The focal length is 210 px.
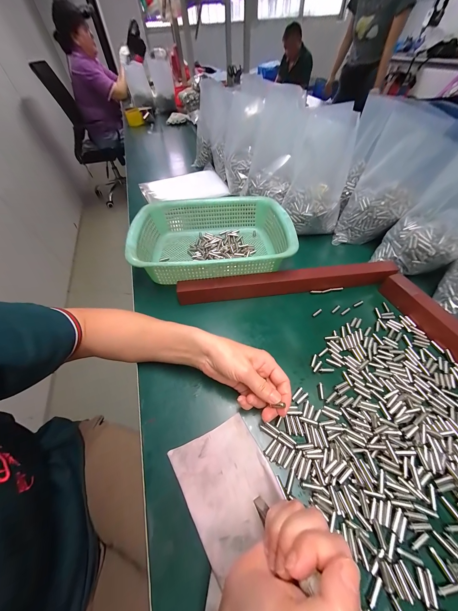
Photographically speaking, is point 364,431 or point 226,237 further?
point 226,237

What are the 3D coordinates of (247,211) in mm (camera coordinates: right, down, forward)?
(43, -222, 482)

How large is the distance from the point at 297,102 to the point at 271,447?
0.659 meters

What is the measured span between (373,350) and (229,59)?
191.9 centimetres

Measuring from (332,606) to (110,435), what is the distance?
15.35 inches

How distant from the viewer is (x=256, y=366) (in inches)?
10.01

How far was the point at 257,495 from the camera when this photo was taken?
0.223m

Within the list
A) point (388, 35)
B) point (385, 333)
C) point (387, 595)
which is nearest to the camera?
point (387, 595)

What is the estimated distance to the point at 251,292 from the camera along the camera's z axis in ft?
1.234

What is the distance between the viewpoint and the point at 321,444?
0.244 m

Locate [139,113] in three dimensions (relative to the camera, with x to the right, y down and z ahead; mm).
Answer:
(-481, -1030, 1089)

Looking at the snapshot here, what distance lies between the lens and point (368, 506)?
21.2 cm

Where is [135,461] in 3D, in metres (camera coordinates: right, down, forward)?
(-0.155, 0.259, 0.356)

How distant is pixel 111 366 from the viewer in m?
0.688

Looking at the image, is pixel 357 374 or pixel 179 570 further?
pixel 357 374

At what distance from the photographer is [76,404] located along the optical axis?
627 mm

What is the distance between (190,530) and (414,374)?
0.330m

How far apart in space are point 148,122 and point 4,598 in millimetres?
1584

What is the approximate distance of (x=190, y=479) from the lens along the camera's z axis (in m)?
0.231

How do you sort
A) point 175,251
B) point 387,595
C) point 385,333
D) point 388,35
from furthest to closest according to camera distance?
point 388,35 → point 175,251 → point 385,333 → point 387,595

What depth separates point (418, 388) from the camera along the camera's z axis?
27.9 centimetres

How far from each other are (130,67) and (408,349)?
184.0 centimetres
